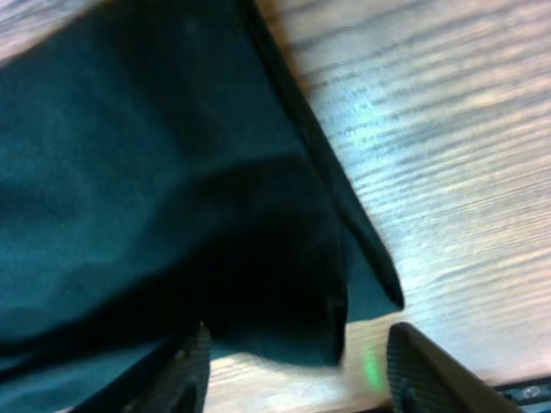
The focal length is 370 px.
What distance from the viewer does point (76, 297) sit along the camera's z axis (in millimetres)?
162

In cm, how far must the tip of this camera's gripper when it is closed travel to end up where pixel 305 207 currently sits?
5.2

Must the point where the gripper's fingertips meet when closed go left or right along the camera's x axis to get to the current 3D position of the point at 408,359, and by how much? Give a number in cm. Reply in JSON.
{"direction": "right", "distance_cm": 2.2}

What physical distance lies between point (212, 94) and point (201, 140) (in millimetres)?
15

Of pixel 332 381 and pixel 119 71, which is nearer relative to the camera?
pixel 119 71

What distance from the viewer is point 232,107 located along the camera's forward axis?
0.11 metres

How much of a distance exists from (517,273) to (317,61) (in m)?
0.16

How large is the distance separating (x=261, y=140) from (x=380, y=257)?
3.24 inches

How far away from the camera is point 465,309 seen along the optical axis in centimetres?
20.9

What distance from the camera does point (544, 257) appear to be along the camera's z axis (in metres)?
0.17

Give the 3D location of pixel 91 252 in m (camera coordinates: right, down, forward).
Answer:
(-0.068, 0.017, 0.142)

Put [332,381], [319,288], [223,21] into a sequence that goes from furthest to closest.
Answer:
[332,381] > [319,288] > [223,21]

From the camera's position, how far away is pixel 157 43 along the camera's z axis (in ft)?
0.31

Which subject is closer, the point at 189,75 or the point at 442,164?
the point at 189,75

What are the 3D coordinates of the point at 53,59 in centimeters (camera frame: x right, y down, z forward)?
(-5.7, -3.8, 9.8)

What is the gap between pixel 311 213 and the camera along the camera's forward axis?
0.14 metres

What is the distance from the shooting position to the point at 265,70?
0.334 ft

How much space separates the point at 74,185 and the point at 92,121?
2.5 centimetres

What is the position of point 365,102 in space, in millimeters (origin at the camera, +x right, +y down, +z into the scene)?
(28, -32, 113)

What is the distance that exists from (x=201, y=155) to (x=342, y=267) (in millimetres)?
77

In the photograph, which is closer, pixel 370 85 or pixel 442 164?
pixel 370 85

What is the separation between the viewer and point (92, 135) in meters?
0.11

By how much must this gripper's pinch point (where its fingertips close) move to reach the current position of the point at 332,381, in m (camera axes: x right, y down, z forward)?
(0.038, 0.099, 0.185)

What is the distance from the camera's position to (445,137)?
123mm

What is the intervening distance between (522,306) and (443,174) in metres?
0.13

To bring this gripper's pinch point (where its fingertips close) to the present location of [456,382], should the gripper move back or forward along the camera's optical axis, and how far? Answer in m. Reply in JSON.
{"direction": "back", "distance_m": 0.035}

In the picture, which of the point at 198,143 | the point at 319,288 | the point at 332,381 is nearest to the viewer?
the point at 198,143
